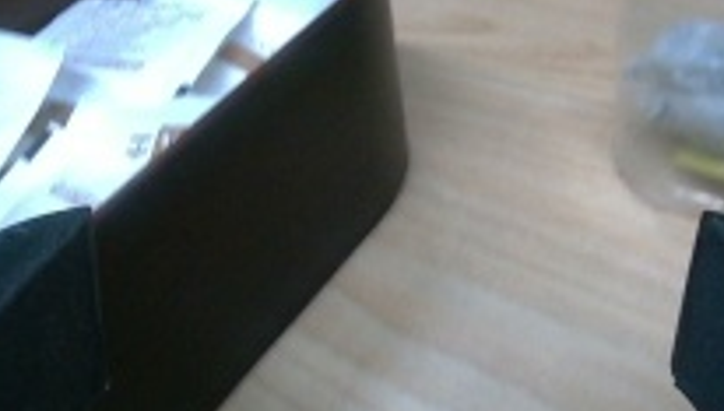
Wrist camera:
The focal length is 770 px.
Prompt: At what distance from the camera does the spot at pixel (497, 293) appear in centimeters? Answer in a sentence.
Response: The estimated depth of the spot at pixel (497, 293) from the camera is 17.2 cm.

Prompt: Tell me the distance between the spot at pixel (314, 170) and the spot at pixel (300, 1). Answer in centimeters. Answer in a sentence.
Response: The segment joining the spot at pixel (314, 170) and the spot at pixel (300, 1) has a length of 6.3 cm.

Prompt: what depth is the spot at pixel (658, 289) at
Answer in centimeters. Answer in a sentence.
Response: The distance between the lens and the spot at pixel (658, 289) is 16.7 cm.

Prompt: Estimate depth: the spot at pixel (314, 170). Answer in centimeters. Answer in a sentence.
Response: The distance from the camera to the spot at pixel (314, 170) is 16.0 cm.

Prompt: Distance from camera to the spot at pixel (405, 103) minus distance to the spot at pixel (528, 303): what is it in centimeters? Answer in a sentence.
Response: The range offset of the spot at pixel (405, 103) beyond the spot at pixel (528, 303) is 5.6 cm.

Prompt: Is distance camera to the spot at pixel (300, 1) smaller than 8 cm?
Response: no

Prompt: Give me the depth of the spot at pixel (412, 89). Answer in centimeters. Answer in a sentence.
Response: The distance between the lens and the spot at pixel (412, 89) is 22.9 cm.

